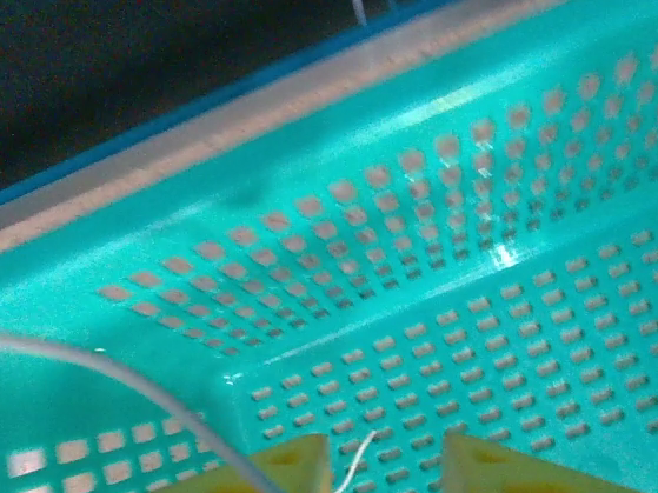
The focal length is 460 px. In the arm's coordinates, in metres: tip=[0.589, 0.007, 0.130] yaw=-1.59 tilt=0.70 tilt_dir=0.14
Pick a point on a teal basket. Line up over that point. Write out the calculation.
Teal basket: at (530, 177)
Going straight down, the gripper lands at: (418, 426)
Offset right in the image: about 0.043 m
Offset up in the image: about 0.085 m
Image right, in the arm's axes = (cos(yaw), sin(yaw)) = (cos(-1.59), sin(-1.59)) = (-0.019, -1.000)
Image up, in the arm's axes = (-sin(yaw), cos(yaw)) = (1.000, -0.019)
Move = offset right * image right + offset up * image up = 0.043 * (-0.019, -1.000) + 0.085 * (1.000, -0.019) = (0.084, -0.045) m
Goal = tip + move = (0.589, 0.007) + (0.084, -0.045) = (0.673, -0.038) m
Length of the move = sqrt(0.084^2 + (-0.045)^2) = 0.095 m
Already lined up (within 0.02 m)? 0.095 >= 0.02, so no
